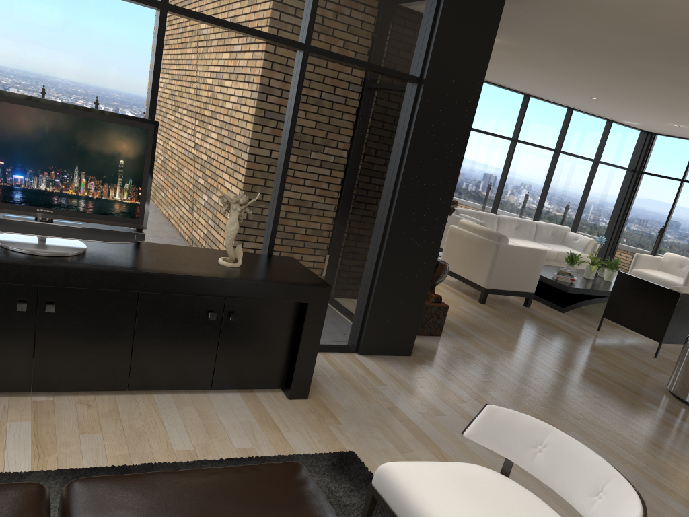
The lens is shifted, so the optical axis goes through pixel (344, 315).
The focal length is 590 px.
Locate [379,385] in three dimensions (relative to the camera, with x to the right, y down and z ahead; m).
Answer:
(0.25, 0.49, 4.13)

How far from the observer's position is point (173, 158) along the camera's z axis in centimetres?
358

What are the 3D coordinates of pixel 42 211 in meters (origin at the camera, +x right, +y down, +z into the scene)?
(-1.49, -0.51, 2.94)

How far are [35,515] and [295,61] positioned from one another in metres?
3.01

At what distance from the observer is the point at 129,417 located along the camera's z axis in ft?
10.00

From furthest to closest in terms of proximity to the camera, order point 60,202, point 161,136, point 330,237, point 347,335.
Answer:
point 347,335
point 330,237
point 161,136
point 60,202

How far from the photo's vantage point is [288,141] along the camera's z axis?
3.80 metres

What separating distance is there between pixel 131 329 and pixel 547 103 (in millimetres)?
8571

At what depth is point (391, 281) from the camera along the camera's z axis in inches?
177

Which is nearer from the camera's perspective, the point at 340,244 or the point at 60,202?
the point at 60,202

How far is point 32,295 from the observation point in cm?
285

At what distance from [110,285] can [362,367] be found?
201cm

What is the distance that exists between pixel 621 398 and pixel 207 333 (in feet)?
11.6

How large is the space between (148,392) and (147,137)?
1.38 metres

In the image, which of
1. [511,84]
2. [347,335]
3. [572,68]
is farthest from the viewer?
[511,84]

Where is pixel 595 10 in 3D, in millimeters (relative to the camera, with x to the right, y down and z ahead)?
(1727, -2095, 4082)

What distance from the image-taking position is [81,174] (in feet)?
9.69

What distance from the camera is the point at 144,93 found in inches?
133

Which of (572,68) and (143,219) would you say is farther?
(572,68)

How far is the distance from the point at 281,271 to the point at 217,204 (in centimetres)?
68

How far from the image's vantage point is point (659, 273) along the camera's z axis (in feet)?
30.9

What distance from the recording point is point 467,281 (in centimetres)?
738

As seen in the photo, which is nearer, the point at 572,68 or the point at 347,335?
the point at 347,335
